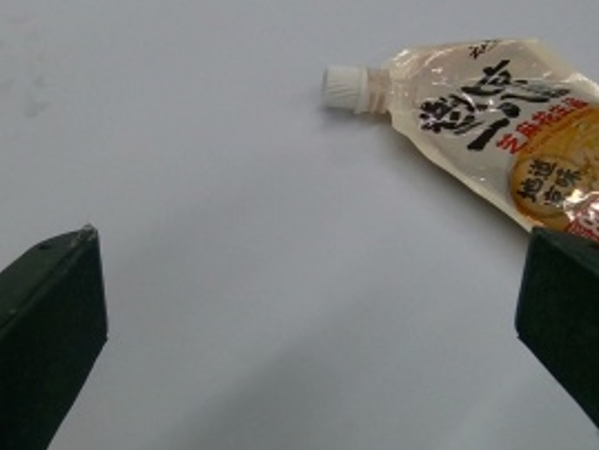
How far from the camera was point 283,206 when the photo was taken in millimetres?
188

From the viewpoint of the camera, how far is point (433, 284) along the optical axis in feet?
0.546

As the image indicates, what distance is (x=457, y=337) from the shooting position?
0.510 feet

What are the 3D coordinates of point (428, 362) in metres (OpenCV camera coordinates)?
(0.039, 0.042, 0.151)

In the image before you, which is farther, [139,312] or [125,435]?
[139,312]

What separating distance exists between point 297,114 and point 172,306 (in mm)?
105

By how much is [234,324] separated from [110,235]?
63mm

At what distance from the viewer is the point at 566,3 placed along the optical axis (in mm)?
264

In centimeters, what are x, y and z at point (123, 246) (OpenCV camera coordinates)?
(-6.7, 0.8, 17.8)

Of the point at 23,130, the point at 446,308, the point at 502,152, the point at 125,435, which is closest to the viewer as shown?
the point at 125,435

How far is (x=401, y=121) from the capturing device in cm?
20.3

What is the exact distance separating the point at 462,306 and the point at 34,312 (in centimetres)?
13.2

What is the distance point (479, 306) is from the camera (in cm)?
16.2

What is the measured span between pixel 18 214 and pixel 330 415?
0.144 metres

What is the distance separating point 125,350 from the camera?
15.3 centimetres

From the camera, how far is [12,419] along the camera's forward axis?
2.49 inches

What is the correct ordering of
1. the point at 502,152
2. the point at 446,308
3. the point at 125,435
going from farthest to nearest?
1. the point at 502,152
2. the point at 446,308
3. the point at 125,435

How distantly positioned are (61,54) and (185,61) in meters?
0.072

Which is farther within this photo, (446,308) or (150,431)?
(446,308)

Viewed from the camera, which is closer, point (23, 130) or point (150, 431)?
point (150, 431)

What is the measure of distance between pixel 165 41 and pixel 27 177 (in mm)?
108

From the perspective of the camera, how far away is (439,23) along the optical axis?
25.8cm

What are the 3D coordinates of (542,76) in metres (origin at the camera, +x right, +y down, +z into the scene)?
(0.106, -0.065, 0.221)
